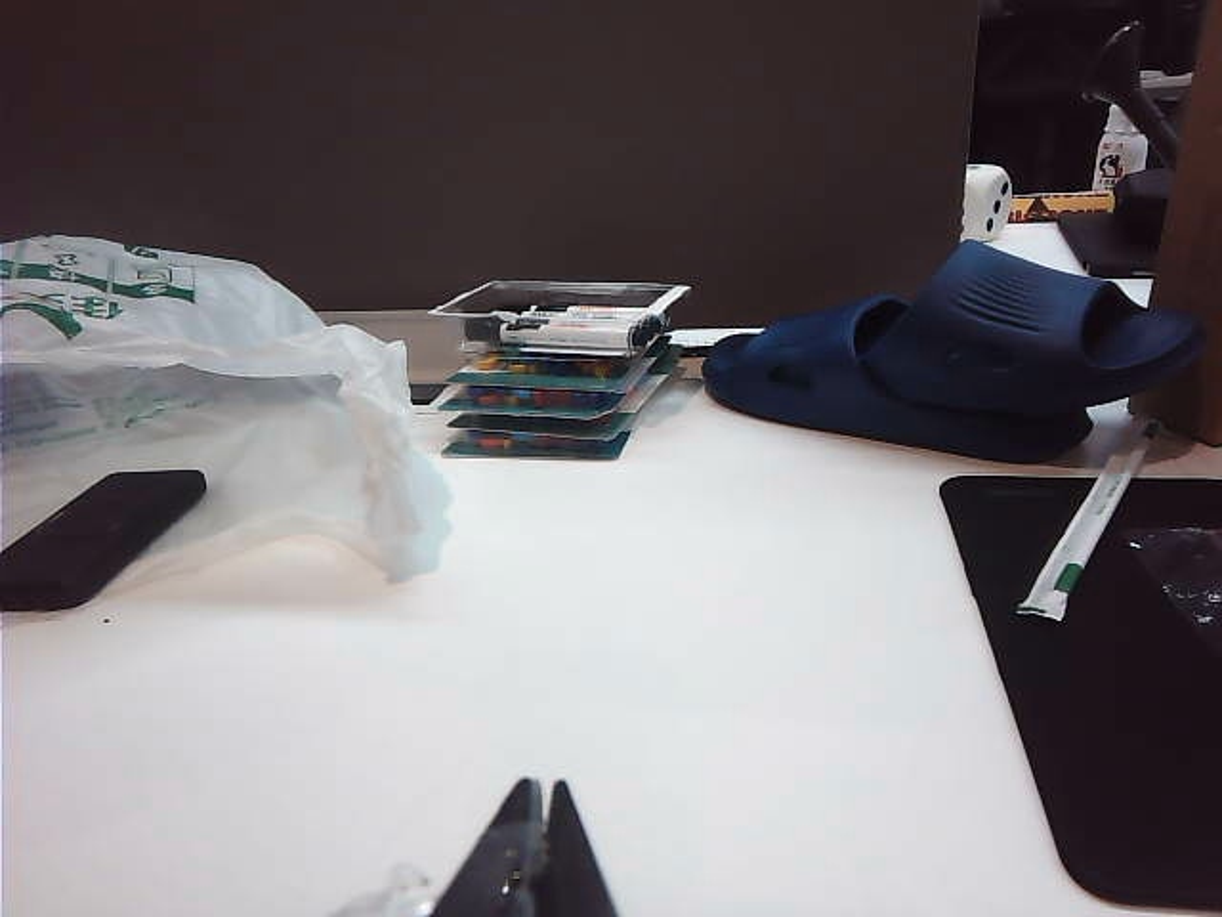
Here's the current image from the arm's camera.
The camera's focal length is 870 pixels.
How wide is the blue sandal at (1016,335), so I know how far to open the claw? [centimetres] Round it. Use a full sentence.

The width across the blue sandal at (1016,335) works out to 9 cm.

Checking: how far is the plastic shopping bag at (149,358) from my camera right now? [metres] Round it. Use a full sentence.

Measured from the camera, the plastic shopping bag at (149,358) is 0.45 m away.

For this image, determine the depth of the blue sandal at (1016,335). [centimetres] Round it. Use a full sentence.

The z-distance from the camera to the blue sandal at (1016,335) is 51 cm.

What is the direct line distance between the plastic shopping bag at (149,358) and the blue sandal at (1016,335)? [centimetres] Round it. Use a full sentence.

The direct distance between the plastic shopping bag at (149,358) and the blue sandal at (1016,335) works out to 48 cm.

